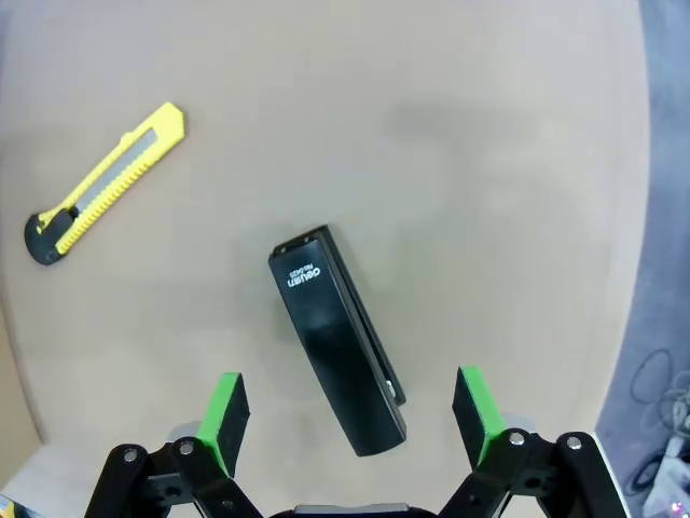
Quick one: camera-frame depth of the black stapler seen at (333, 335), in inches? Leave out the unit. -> 7.1
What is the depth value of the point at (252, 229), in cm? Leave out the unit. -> 21.1
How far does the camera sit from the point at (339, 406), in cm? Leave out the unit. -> 18.7
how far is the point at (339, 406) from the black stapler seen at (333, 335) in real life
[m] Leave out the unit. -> 0.038
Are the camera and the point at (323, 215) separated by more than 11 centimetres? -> Yes
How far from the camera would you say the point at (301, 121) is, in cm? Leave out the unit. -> 19.8
